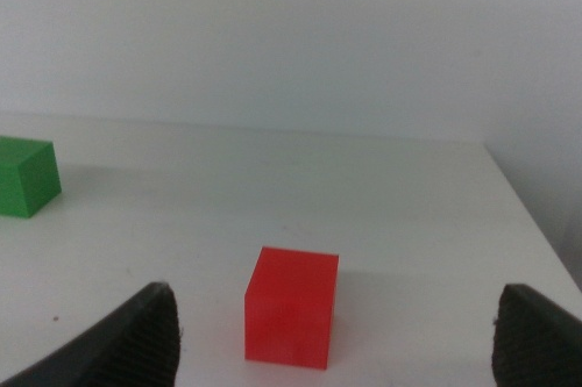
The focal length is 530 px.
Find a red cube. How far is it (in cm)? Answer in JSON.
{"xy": [292, 306], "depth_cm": 29.9}
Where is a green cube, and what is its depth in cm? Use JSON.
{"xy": [11, 177], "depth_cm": 42.9}
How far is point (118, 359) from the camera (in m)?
0.084
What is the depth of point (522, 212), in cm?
51.8
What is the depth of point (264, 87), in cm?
63.5
